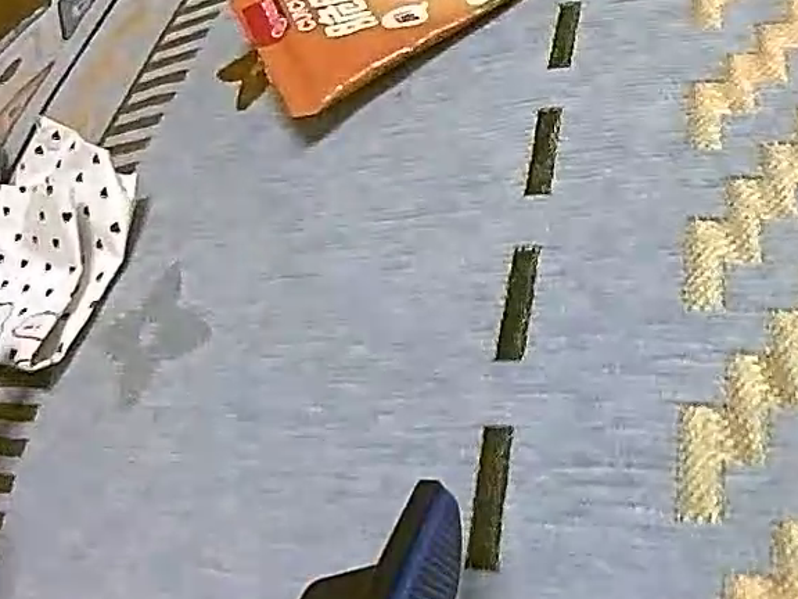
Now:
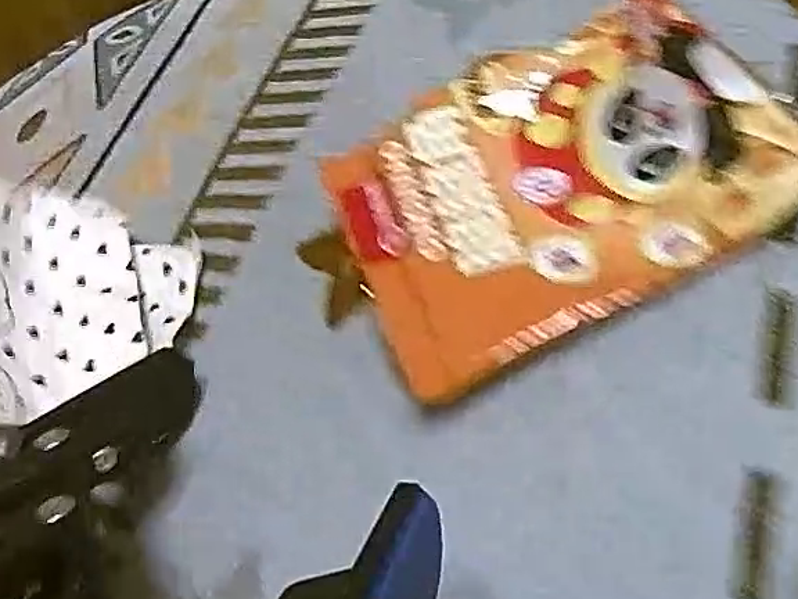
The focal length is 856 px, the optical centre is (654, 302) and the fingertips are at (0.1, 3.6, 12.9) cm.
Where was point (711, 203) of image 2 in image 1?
out of view
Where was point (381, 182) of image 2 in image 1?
out of view
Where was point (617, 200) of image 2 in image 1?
out of view
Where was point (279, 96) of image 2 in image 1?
out of view
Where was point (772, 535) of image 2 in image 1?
[556, 145]
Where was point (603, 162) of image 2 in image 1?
out of view
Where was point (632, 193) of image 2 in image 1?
out of view
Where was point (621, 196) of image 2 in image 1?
out of view
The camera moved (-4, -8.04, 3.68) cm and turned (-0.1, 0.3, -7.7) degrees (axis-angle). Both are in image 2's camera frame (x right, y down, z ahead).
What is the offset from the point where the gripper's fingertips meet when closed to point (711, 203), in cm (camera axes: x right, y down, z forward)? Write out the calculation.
In image 1: out of view, so can't triangulate
Depth ≈ 18.9 cm
Right of the camera = (x − centre x) × depth / focal length = (711 − 654) × 18.9 / 856 = 1.3 cm
Down from the camera = (y − centre y) × depth / focal length = (203 − 302) × 18.9 / 856 = -2.2 cm
From the fingertips = (right, down, depth) − fingertips = (1.3, -2.2, 18.9) − (0.1, 3.6, 12.9) = (1.2, -5.8, 6.0) cm
If I closed now, would that point be between the fingertips? no
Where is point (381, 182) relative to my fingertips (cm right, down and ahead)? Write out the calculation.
In image 1: out of view, so can't triangulate
Depth ≈ 19.4 cm
Right of the camera ≈ -6.5 cm
Down from the camera ≈ -2.8 cm
From the fingertips = (right, down, depth) − fingertips = (-6.5, -2.8, 19.4) − (0.1, 3.6, 12.9) = (-6.6, -6.4, 6.5) cm
If I closed now, would that point be between the fingertips? no
